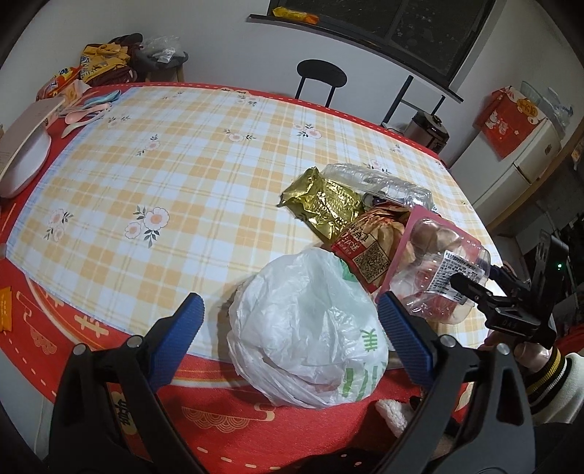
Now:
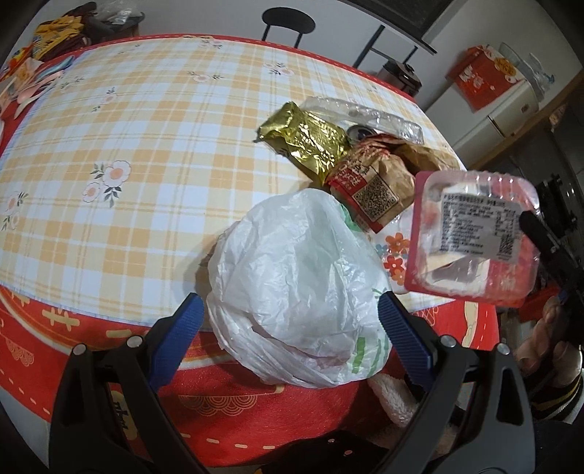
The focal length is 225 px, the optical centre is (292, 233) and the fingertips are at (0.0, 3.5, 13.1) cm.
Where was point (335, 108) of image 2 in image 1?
[350, 176]
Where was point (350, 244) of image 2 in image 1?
[343, 294]
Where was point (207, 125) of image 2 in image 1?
[237, 186]
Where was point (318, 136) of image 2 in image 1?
[335, 203]
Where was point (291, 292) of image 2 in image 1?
[294, 333]
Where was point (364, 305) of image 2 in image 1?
[352, 342]
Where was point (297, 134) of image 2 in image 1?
[315, 201]
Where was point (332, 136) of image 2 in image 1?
[348, 202]
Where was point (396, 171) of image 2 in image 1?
[392, 238]
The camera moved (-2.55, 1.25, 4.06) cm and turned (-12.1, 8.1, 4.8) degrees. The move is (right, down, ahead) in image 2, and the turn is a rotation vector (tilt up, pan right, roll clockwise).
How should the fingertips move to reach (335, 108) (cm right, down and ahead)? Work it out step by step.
Match in image 1: (350, 176)
Lens distortion: too large to triangulate
Depth by eye ≈ 26.8 cm
Right of the camera ≈ 5.8 cm
Down from the camera ≈ -17.0 cm
From the fingertips = (right, down, depth) - fingertips = (5.8, -17.0, 26.8) - (0.0, 3.5, 13.1) = (5.8, -20.5, 13.7) cm
Between the fingers? no
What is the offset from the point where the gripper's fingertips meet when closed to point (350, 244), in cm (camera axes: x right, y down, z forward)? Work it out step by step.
Match in image 1: (343, 294)
Lens distortion: small
Without the rotation = (343, 294) rotated by (12.1, -8.1, -4.8) degrees = (312, 241)
Shift in x = 312 - 350 = -38 px
Pixels from centre = 312 - 292 = 20 px
Depth = (focal length * move right - pixels from centre * move ahead) / shift = (225 * (-2.55) - 20 * 4.06) / (-38) = (-573.75 - 81.2) / (-38) = -654.95 / (-38) = 17.2 cm
Right of the camera ≈ 4.6 cm
Down from the camera ≈ 0.8 cm
From the fingertips = (right, down, depth) - fingertips = (4.6, 0.8, 17.2) - (0.0, 3.5, 13.1) = (4.6, -2.7, 4.1) cm
Between the fingers? no
